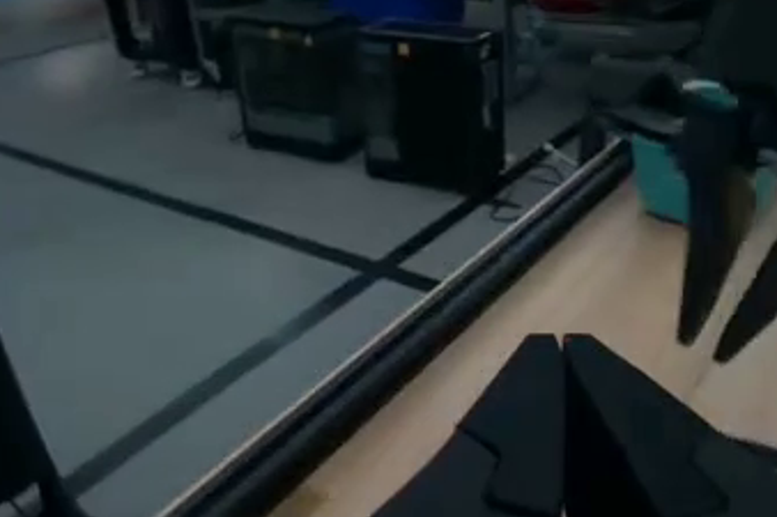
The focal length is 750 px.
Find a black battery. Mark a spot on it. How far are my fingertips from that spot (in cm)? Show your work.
Where the fingertips would meet: pixel (554, 369), depth ≈ 11.0 cm
Black battery: pixel (431, 63), depth ≈ 247.8 cm
Forward = object depth - fingertip depth = 247.8 - 11.0 = 236.8 cm
Right of the fingertips ≈ -19.1 cm
Down from the fingertips ≈ -60.4 cm
Straight-line distance = √(forward² + right² + down²) = √(236.8² + (-19.1)² + (-60.4)²) = 245.1 cm
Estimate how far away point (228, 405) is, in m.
1.62
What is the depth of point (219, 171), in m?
2.82
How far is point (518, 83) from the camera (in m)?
3.66
